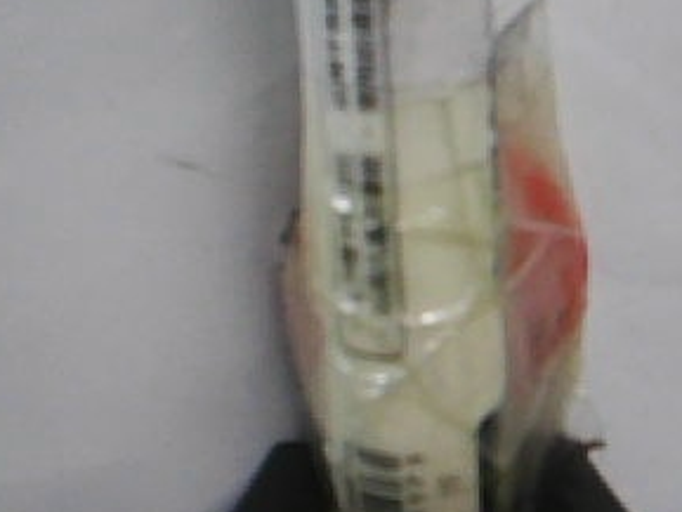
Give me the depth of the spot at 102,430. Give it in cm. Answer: Its depth is about 11.6 centimeters.
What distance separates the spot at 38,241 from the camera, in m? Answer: Maybe 0.109 meters.
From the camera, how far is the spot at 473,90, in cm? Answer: About 8.5 centimeters from the camera.
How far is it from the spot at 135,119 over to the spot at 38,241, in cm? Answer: About 1.5 centimeters apart.
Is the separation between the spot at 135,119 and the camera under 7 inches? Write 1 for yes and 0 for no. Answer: 1
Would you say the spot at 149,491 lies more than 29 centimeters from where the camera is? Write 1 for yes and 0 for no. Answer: 0
